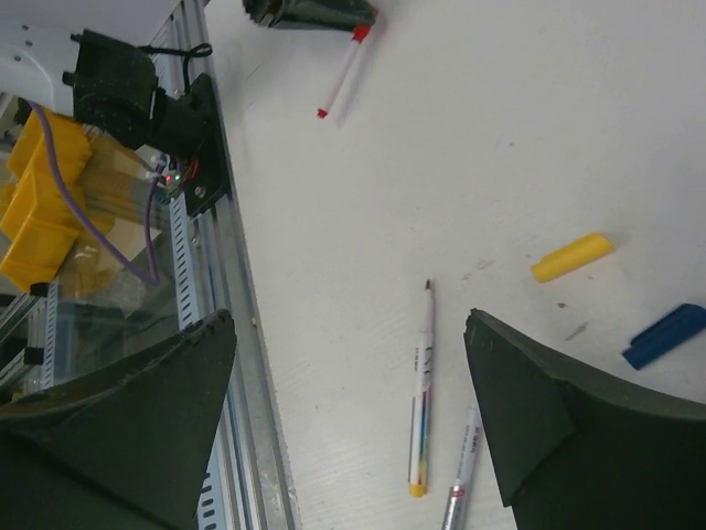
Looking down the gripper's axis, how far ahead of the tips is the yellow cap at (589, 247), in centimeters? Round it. approx. 7 centimeters
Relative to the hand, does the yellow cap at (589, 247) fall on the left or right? right
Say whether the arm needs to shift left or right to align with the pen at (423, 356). right
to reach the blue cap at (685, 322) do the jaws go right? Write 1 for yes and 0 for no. 1
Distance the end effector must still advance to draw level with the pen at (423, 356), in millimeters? approx. 53 millimeters
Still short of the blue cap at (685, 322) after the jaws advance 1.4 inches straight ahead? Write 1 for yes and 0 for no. 0
